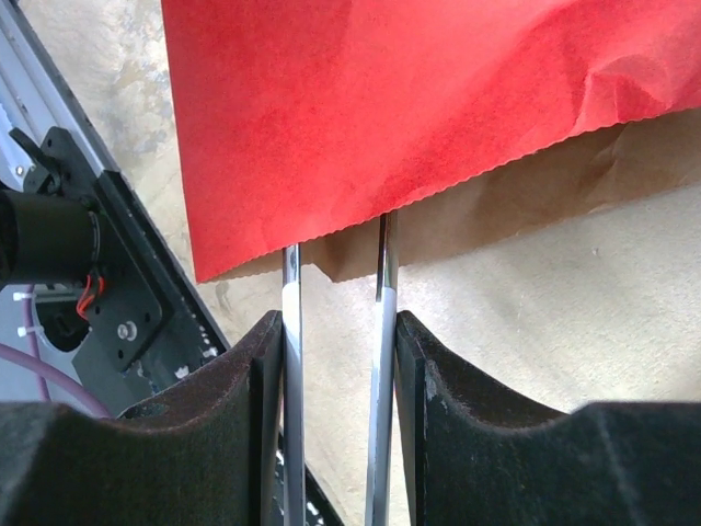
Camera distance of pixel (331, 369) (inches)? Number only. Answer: 10.0
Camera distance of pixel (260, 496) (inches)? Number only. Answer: 3.8
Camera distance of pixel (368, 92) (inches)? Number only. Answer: 5.4
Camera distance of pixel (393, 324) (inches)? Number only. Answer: 5.3
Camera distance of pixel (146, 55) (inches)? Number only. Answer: 13.1
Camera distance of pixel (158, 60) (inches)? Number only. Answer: 12.8
